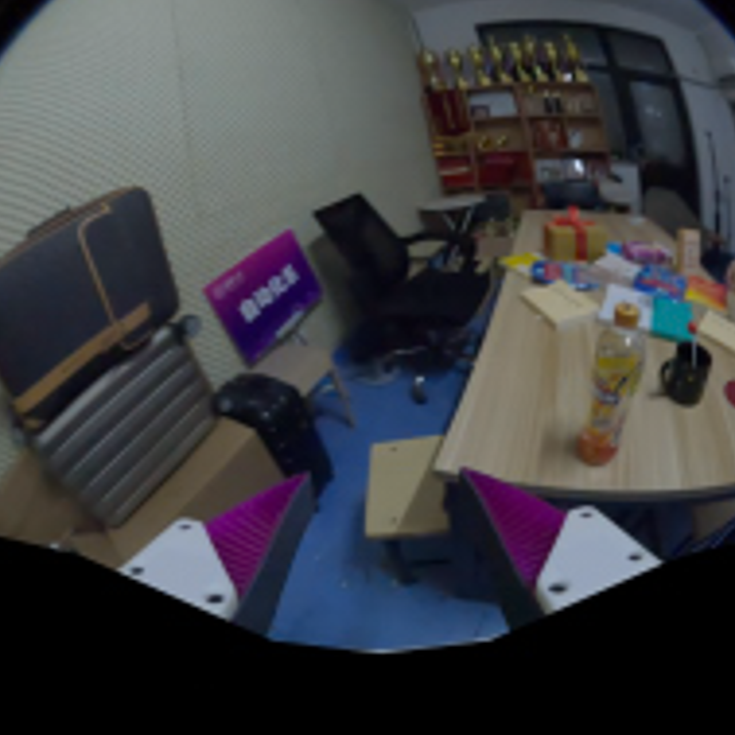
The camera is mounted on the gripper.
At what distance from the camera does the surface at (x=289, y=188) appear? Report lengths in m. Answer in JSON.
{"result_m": 1.514}

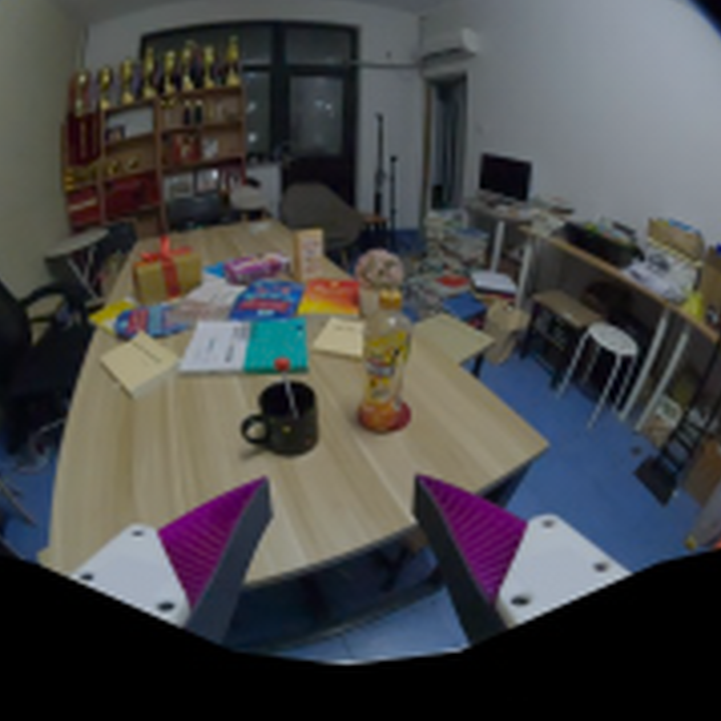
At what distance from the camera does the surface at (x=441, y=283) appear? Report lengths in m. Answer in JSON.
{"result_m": 2.330}

